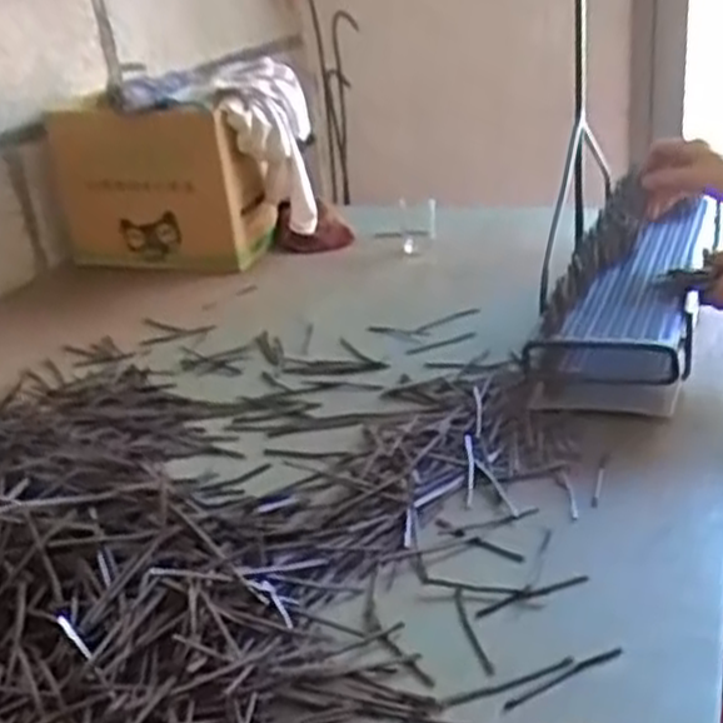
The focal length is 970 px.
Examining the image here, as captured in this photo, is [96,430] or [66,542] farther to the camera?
[96,430]

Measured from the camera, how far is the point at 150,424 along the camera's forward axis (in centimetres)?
106.0

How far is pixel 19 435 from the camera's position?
86.5cm

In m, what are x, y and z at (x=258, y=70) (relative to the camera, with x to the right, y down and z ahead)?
(-0.153, -0.433, 1.492)

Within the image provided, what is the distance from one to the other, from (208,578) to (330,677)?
0.394ft

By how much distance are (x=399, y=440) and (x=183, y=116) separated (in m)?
0.679

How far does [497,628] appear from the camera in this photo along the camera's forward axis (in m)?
0.699

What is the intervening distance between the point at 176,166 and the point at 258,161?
0.124 meters

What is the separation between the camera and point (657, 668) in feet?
2.111

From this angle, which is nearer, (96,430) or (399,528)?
(399,528)

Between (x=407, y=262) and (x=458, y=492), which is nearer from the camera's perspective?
(x=458, y=492)

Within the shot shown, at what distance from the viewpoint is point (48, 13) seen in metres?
1.558

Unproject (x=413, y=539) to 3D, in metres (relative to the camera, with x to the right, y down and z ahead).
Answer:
(0.044, 0.150, 0.811)

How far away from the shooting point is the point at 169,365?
1221mm

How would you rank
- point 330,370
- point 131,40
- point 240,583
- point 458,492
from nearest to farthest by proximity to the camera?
1. point 240,583
2. point 458,492
3. point 330,370
4. point 131,40

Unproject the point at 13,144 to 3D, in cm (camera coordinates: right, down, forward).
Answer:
(-52.4, -32.6, 152.1)

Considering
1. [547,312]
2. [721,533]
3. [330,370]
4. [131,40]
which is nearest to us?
[721,533]

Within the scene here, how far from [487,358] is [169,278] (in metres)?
0.603

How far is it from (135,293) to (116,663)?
0.952 meters

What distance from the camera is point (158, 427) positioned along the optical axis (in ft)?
3.485

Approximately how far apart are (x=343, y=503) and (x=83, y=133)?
883 millimetres

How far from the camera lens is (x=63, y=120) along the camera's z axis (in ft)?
4.964

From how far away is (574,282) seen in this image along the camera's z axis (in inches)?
42.52
